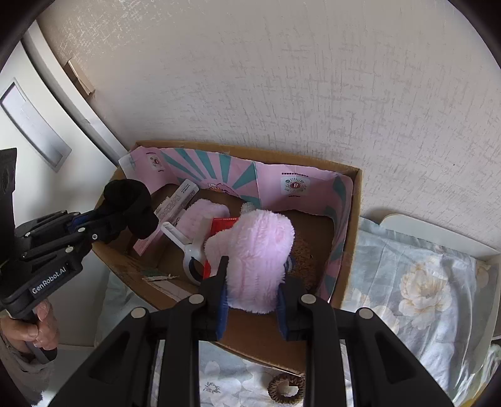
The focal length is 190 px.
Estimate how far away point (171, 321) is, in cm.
6.2
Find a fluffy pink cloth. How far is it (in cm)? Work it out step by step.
Position in the image: (257, 250)
Edges: (232, 308), (258, 209)
Size in the image = sqrt((258 - 232)^2 + (308 - 209)^2) = 102 px
Physical size: about 6.0 cm
Depth = focal length * physical size / size in the image = 190 * 6.0 / 102 = 11.2 cm
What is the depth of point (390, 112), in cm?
9.5
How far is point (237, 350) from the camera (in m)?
0.10
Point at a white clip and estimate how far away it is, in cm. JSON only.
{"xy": [188, 247], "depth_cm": 20.3}
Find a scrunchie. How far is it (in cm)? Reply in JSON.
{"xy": [131, 210], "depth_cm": 17.8}
